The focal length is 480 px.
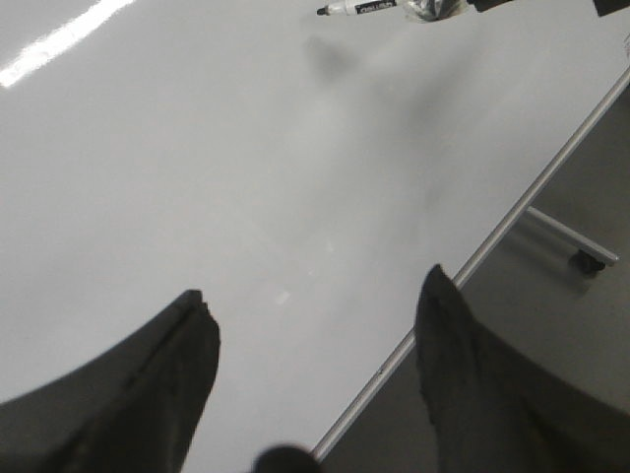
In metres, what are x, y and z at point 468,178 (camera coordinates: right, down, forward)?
(0.156, -0.037, 0.498)

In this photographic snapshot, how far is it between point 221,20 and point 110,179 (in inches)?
5.13

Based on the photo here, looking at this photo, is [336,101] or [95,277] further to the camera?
[336,101]

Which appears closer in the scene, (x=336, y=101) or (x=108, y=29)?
(x=108, y=29)

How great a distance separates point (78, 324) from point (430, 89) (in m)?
0.346

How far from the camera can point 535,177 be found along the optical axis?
55.9 cm

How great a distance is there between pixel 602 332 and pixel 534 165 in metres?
0.813

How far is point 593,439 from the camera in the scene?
2.44 inches

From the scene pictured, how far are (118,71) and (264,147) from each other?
11.2cm

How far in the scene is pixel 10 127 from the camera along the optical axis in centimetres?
27.5

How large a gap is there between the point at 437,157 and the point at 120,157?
11.43 inches

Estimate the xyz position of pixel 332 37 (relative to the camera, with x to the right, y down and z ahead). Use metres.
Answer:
(0.013, -0.139, 0.381)

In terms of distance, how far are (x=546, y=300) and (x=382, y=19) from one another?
1033 mm

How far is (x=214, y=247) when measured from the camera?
357 mm

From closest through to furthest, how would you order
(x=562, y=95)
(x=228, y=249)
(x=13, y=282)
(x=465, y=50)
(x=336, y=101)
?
1. (x=13, y=282)
2. (x=228, y=249)
3. (x=336, y=101)
4. (x=465, y=50)
5. (x=562, y=95)

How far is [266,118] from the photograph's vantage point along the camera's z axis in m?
0.362

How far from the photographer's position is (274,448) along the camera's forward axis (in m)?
0.422

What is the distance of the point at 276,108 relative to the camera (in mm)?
366

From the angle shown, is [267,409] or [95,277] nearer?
[95,277]

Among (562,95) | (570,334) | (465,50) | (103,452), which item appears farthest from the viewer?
(570,334)

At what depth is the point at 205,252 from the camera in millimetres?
354

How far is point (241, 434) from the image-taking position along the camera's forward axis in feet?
1.313

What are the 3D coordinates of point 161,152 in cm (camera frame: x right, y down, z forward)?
(-10.3, -4.2, 32.4)
